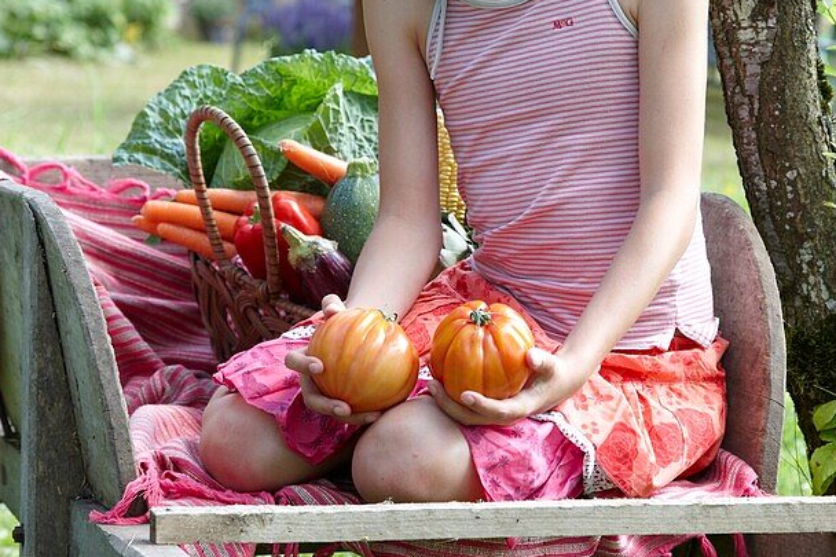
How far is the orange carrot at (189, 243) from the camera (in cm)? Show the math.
Opposite edges: (155, 226), (234, 257)
True size ≈ 13.0 cm
Apparent size = √((234 − 155)² + (257 − 226)²) = 85 px
Focal length ≈ 1730 px
Depth = focal length × true size ÷ apparent size = 1730 × 13.0 ÷ 85 = 264.6 cm
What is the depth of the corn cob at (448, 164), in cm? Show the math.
Opposite edges: (438, 107), (456, 219)
True size ≈ 18.7 cm
Apparent size = √((456 − 438)² + (219 − 107)²) = 113 px
Depth = focal length × true size ÷ apparent size = 1730 × 18.7 ÷ 113 = 286.3 cm
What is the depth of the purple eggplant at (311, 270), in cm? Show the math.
Opposite edges: (284, 223), (327, 297)
True size ≈ 12.2 cm
Apparent size = √((327 − 284)² + (297 − 223)²) = 86 px
Depth = focal length × true size ÷ apparent size = 1730 × 12.2 ÷ 86 = 245.4 cm
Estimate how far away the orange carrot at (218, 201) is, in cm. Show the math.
Opposite edges: (175, 198), (257, 203)
True size ≈ 13.3 cm
Apparent size = √((257 − 175)² + (203 − 198)²) = 82 px
Depth = focal length × true size ÷ apparent size = 1730 × 13.3 ÷ 82 = 280.6 cm
